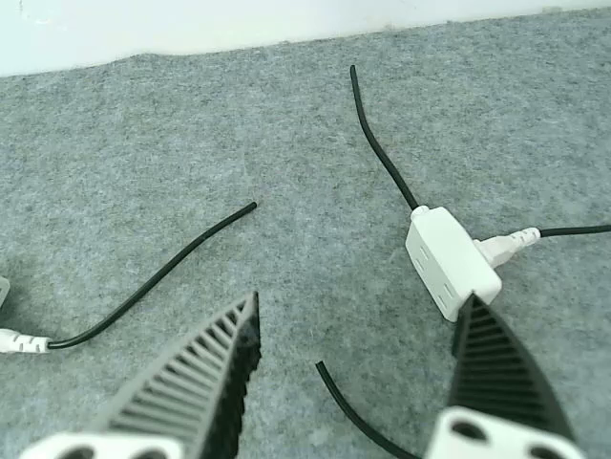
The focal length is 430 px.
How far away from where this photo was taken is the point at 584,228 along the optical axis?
0.739 feet

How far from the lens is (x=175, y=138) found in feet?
0.92

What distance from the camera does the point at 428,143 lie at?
264mm

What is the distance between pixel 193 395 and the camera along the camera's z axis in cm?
8.4

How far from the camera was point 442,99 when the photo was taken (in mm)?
282

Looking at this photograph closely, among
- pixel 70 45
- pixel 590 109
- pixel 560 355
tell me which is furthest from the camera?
pixel 70 45

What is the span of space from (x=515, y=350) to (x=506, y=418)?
0.069 ft

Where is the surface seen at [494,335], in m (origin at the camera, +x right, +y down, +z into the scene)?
(0.044, 0.025, 0.101)

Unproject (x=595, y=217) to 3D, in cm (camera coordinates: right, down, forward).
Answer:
(15.6, -0.6, 23.1)

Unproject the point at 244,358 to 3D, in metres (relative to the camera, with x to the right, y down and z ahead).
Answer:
(-0.014, 0.031, 0.104)

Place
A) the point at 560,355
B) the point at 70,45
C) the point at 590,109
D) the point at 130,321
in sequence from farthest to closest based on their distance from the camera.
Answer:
the point at 70,45 → the point at 590,109 → the point at 130,321 → the point at 560,355

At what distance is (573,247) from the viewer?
0.732 ft

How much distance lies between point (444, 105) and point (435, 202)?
7.6 centimetres

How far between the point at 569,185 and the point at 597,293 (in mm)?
64

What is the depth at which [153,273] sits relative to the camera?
232 mm

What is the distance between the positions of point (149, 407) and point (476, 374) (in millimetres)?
66

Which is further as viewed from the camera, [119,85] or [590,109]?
[119,85]

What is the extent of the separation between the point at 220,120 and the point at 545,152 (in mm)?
202

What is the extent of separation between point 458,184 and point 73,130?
0.25 m

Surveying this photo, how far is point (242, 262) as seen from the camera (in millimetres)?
231

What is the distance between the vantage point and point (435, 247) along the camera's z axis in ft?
0.65

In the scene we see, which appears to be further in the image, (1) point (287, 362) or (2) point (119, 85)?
(2) point (119, 85)
